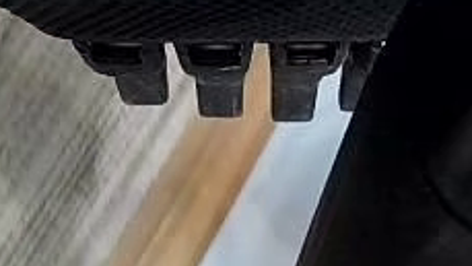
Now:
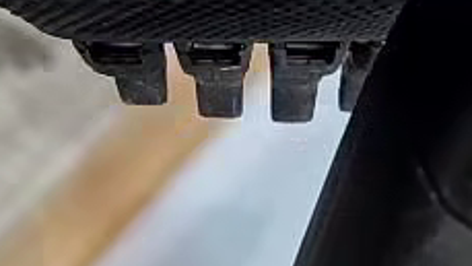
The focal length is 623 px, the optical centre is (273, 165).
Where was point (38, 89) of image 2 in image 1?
[104, 102]
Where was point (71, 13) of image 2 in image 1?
on the gripper
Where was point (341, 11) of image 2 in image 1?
on the gripper
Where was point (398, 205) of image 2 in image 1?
on the gripper
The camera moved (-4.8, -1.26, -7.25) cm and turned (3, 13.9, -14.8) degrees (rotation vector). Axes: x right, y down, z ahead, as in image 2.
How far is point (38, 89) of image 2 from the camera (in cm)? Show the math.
Match in image 1: (104, 102)
Lens distortion: small
With the camera's turn undone = (104, 102) rotated by (-3, -13.9, 14.8) degrees = (-49, 64)
Shift in x = -49 - 38 = -87 px
Pixels from centre = -49 - 273 = -322 px
Depth = (focal length × move right - pixels from centre × move ahead) / shift = (623 × (-4.8) - (-322) × (-7.25)) / (-87) = (-2990.4 - 2334.5) / (-87) = -5324.9 / (-87) = 61.2 cm
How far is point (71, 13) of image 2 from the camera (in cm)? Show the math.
Match in image 1: it moves with the camera, so can't triangulate
Depth by eye ≈ 9.0 cm
